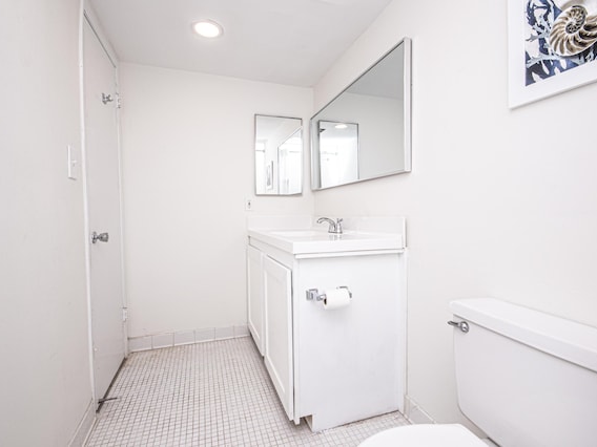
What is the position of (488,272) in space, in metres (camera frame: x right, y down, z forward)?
(0.67, 0.17, 1.00)

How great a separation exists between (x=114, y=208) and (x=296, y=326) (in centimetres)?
142

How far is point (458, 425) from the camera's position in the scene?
800 mm

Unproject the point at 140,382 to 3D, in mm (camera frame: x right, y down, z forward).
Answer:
(-969, 973, 1688)

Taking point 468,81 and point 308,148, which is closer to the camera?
point 468,81

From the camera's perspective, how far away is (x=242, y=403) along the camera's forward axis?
149cm

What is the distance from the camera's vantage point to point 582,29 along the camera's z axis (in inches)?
28.7

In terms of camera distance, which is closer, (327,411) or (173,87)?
(327,411)

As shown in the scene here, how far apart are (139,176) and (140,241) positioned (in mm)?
480

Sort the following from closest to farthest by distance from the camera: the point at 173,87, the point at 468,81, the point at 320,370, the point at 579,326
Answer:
the point at 579,326
the point at 468,81
the point at 320,370
the point at 173,87

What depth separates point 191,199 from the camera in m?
2.16

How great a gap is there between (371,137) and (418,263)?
2.57 ft

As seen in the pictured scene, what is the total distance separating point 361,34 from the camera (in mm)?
1715

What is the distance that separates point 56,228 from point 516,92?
65.5 inches

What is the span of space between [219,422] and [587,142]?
1.76 m

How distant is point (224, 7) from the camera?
4.83ft

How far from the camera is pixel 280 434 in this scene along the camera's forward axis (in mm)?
1292

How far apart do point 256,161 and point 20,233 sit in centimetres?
165

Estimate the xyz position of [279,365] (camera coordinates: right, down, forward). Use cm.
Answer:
(-10, 72, 141)

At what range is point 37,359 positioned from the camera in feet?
2.90

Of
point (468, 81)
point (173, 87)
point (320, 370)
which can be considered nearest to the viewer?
point (468, 81)

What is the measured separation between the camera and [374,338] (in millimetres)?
1366

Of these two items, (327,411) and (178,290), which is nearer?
(327,411)
